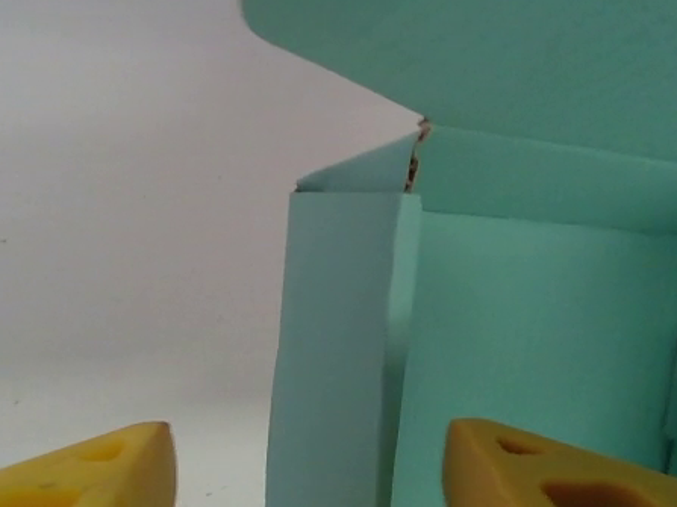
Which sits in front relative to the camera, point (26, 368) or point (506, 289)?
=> point (506, 289)
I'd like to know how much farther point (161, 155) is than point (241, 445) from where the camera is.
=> 4 centimeters
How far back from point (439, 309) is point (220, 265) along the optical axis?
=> 11 centimeters
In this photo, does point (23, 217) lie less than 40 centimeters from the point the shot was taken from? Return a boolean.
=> true
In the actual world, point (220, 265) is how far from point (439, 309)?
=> 14 centimeters
